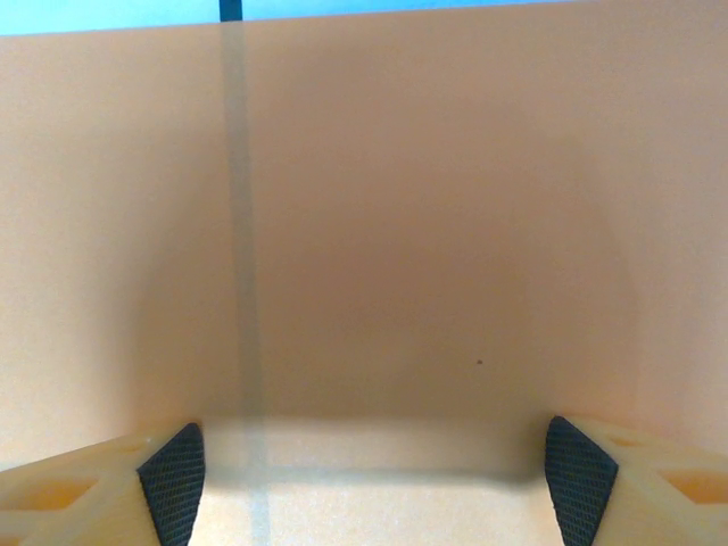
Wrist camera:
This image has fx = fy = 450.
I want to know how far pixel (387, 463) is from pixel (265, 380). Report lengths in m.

About 0.031 m, straight-line.

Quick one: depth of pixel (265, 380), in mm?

Its depth is about 92 mm.

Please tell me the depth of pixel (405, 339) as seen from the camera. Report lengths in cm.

Close to 9.0 cm.

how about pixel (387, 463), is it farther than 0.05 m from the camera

Yes.

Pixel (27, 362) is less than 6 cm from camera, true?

No.

